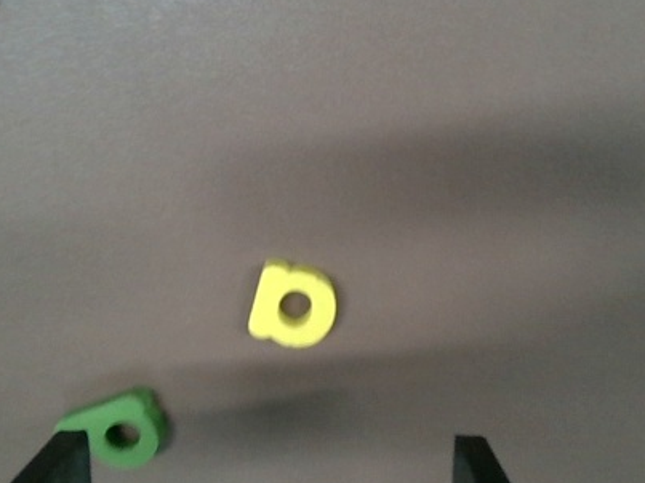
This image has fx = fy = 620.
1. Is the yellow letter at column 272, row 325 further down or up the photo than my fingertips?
In the photo, the yellow letter at column 272, row 325 appears further up.
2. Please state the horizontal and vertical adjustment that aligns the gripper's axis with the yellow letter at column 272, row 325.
The gripper should go 3 mm to the left and 25 mm up.
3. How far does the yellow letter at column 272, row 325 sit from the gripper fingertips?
40 mm from the fingertips.
